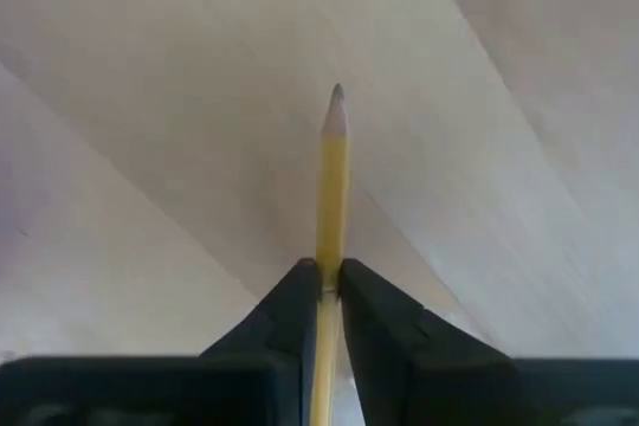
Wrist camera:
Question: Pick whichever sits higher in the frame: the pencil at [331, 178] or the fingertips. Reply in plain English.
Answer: In the frame, the pencil at [331, 178] appears higher than the fingertips.

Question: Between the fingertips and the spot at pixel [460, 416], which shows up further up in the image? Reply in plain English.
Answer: The fingertips are further up in the image.

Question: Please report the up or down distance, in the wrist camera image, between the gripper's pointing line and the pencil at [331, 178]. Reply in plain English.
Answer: Just 3 centimetres up.

